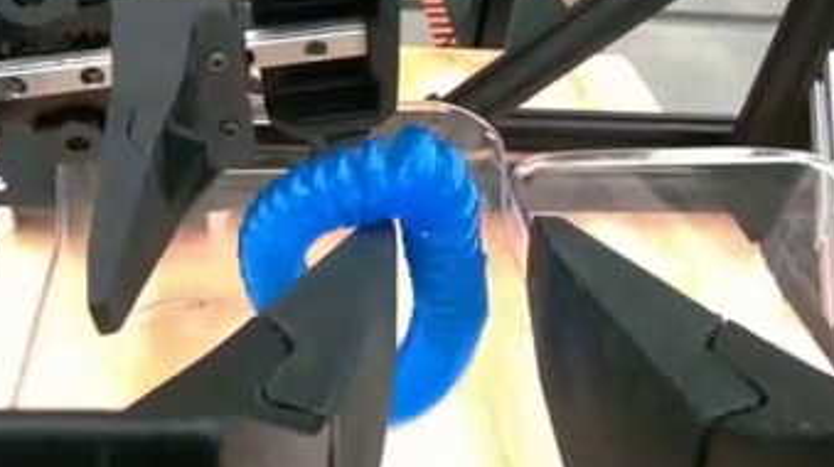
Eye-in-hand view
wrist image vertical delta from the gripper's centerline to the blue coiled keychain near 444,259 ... down 0.4 cm
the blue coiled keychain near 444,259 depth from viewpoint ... 11.6 cm
